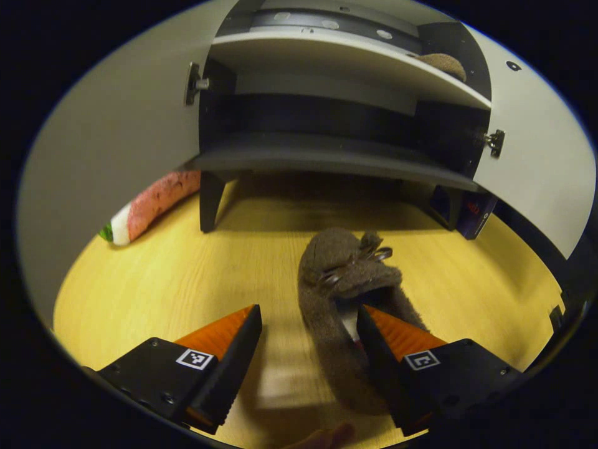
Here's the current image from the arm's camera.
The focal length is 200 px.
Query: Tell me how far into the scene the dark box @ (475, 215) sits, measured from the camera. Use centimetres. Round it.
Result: 26
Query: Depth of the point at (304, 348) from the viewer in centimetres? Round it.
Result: 14
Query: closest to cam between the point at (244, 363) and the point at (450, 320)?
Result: point at (244, 363)
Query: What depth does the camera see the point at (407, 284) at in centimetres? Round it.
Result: 21
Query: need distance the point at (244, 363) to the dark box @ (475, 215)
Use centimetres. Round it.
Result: 42
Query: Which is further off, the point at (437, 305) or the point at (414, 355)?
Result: point at (437, 305)
